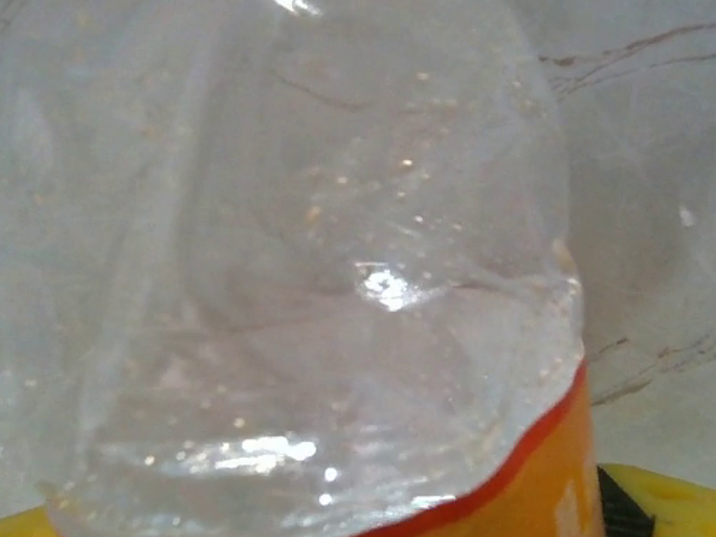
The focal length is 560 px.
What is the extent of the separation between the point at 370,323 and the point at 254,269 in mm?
19

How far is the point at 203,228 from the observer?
0.080 m

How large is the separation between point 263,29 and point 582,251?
0.054 metres

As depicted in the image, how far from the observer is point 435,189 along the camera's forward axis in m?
0.075

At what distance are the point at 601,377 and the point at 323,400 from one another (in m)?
0.049

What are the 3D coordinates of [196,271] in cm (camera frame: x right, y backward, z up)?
(-2.3, -8.1, 0.0)

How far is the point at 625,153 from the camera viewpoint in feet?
0.244

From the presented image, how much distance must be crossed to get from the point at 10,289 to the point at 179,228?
0.038 m

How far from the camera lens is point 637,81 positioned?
0.231 feet

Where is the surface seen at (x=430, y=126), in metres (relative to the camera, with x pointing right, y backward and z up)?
(0.010, -0.075, 0.019)

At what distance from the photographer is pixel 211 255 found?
80mm

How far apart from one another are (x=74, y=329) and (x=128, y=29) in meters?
0.048

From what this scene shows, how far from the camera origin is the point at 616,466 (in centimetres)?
8.4

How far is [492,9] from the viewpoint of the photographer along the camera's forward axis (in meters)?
0.069

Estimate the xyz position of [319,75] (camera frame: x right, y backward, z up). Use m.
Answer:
(-0.005, -0.076, 0.026)

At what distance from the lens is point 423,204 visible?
7.6cm

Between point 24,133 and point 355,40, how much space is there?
51 mm

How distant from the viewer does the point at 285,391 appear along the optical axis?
7.3cm
